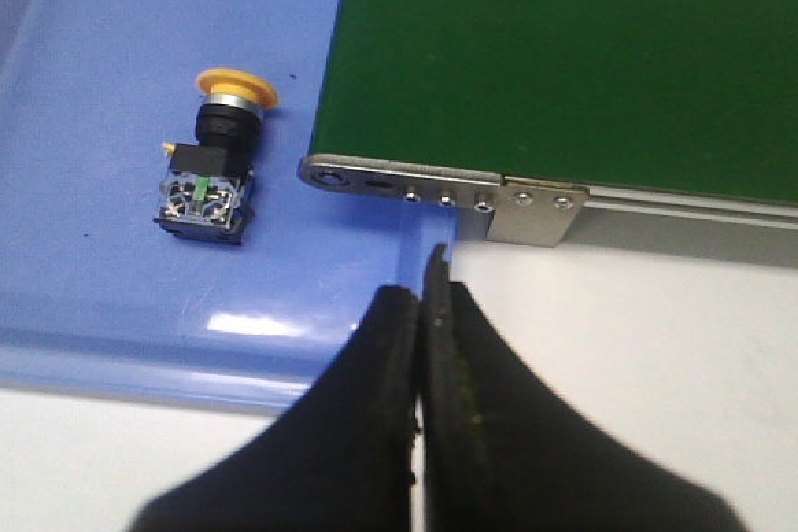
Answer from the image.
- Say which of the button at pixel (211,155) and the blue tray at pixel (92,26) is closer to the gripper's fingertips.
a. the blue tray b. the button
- b.
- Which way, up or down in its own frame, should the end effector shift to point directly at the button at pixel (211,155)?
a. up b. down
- b.
